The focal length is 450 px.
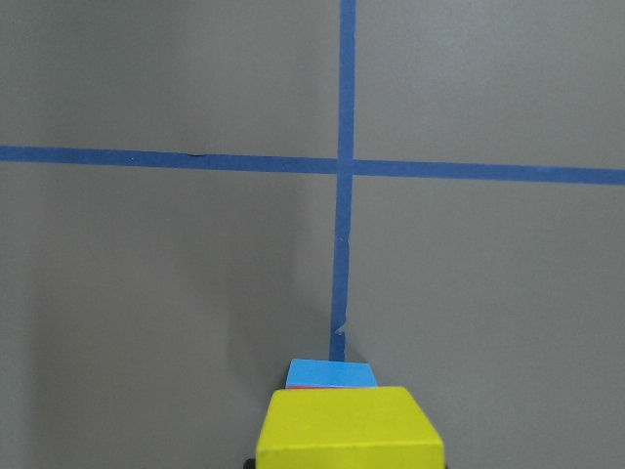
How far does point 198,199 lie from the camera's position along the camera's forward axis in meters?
0.290

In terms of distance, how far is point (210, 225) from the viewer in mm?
290

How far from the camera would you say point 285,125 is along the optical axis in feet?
0.950

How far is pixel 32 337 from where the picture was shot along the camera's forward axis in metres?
0.291

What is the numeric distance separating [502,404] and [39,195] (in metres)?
0.324

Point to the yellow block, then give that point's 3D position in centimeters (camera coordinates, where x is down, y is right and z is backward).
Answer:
(351,428), at (6.3, 1.3, -14.8)

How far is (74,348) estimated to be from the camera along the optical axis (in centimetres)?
29.1

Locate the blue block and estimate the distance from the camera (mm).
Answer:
(332, 371), 268 mm

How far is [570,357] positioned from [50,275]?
33.7 centimetres

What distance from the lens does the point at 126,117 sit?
0.290 meters

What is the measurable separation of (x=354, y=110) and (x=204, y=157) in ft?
0.328

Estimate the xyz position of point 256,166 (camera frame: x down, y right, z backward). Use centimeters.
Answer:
(-4.5, -3.6, -29.0)

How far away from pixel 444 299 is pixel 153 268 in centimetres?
18.7

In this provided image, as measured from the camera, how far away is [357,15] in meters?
0.289

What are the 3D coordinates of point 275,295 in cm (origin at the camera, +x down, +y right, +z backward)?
(3.8, -2.3, -29.0)

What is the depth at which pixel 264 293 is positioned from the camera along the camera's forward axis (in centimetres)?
29.0
